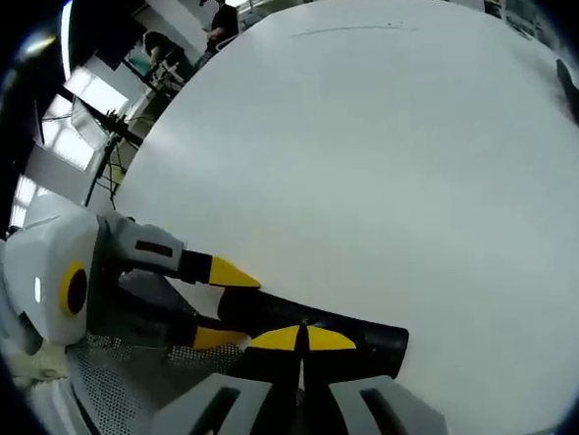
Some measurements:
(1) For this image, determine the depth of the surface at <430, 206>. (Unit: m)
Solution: Around 0.130 metres
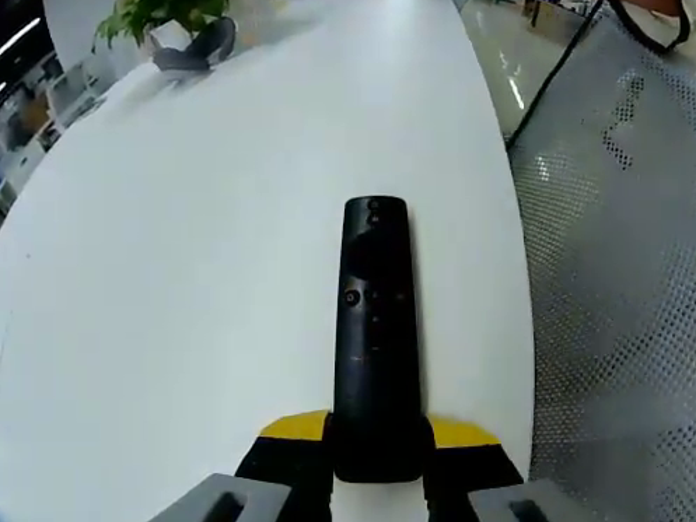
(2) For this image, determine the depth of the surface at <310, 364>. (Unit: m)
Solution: Around 0.143 metres
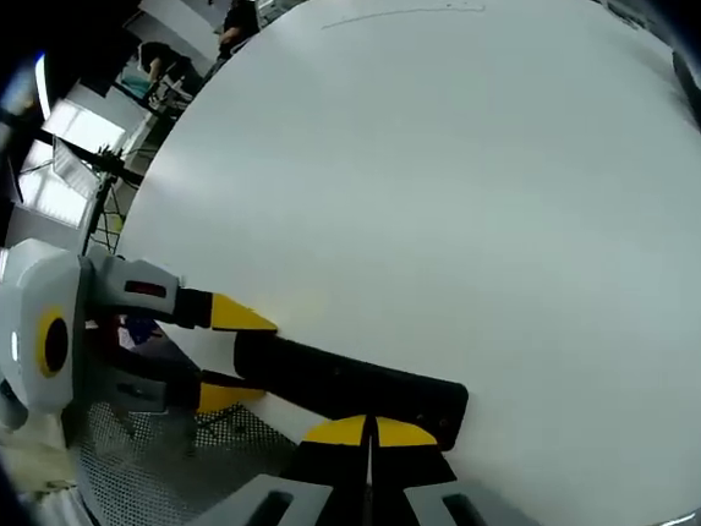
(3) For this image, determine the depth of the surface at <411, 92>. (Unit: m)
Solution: Around 0.187 metres
